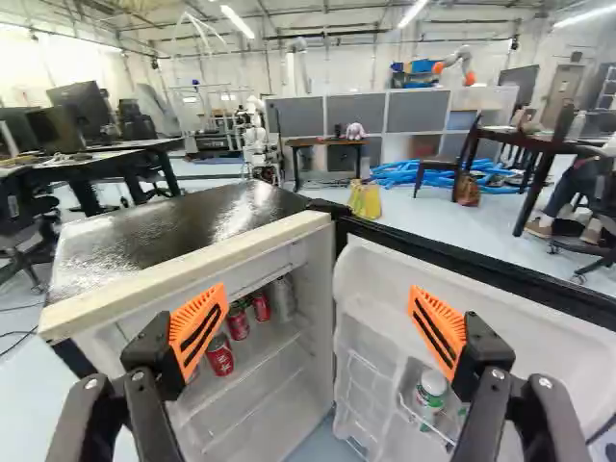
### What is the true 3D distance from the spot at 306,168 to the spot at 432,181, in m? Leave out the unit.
1.827

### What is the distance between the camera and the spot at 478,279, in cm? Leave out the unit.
31.5

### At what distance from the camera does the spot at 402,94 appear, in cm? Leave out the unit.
309.2

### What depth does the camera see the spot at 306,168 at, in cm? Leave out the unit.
358.0

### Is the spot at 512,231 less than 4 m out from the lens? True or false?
true

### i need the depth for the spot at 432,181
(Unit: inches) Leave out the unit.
122.2

